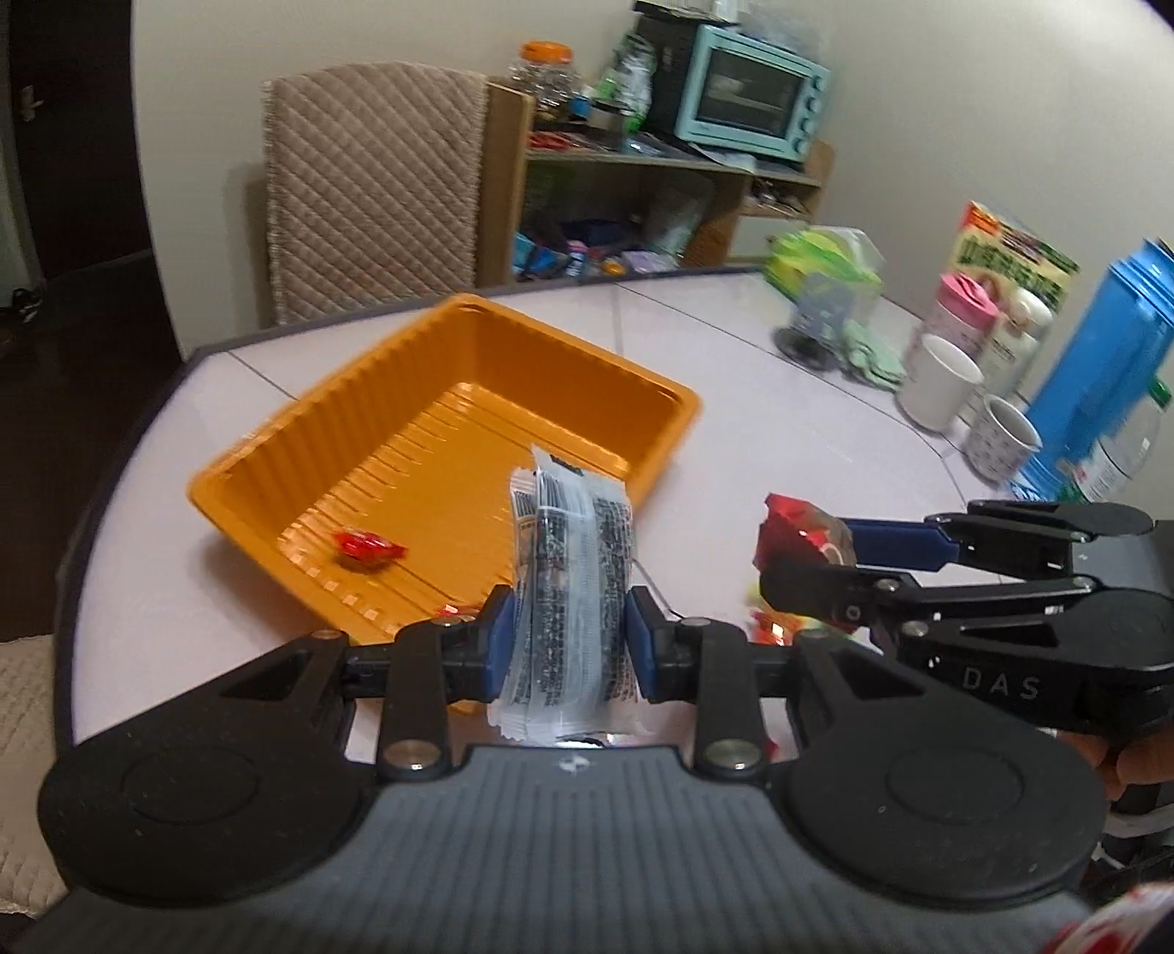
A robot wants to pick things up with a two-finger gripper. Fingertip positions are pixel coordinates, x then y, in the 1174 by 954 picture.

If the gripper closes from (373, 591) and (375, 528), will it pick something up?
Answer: Yes

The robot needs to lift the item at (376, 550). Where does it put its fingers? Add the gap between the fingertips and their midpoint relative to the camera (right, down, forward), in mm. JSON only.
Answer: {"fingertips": [[373, 602], [373, 519]], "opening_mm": 62, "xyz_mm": [-124, 59, 319]}

